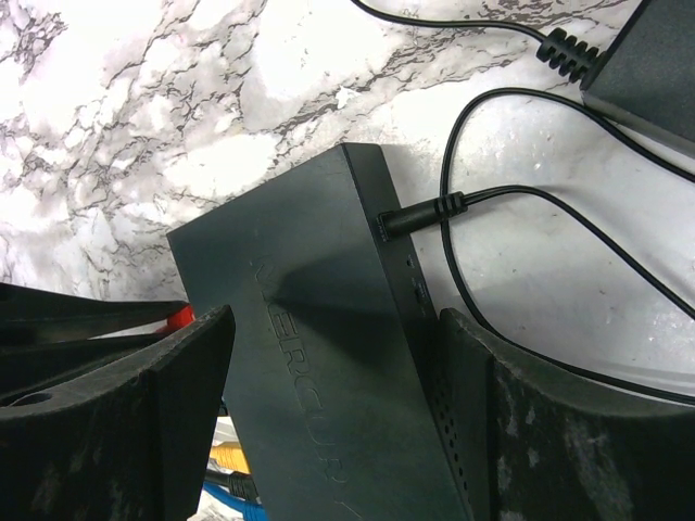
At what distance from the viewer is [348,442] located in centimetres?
15.6

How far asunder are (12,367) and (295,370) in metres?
0.108

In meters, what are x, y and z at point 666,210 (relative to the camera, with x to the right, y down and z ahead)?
(0.084, -0.014, 0.112)

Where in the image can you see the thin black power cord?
[521,190]

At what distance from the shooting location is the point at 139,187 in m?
0.231

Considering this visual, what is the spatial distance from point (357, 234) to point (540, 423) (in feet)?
0.264

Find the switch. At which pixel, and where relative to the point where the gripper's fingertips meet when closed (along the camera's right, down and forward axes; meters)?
[327, 359], offset (-0.003, 0.015, 0.003)

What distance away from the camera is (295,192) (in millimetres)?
144

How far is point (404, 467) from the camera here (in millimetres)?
145

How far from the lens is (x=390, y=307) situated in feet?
0.442

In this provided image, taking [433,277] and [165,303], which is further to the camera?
[165,303]

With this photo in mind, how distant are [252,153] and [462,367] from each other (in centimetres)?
12.5

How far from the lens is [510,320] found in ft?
0.459

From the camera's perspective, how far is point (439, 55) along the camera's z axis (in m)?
0.134

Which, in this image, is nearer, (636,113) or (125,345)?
(636,113)

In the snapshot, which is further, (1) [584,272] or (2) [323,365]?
(2) [323,365]

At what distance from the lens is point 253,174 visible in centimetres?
18.5

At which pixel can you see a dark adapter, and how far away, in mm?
[652,55], 82 mm

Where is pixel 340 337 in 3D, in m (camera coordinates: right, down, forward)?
(-0.004, 0.025, 0.147)

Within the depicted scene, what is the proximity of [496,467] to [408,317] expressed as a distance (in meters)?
0.057
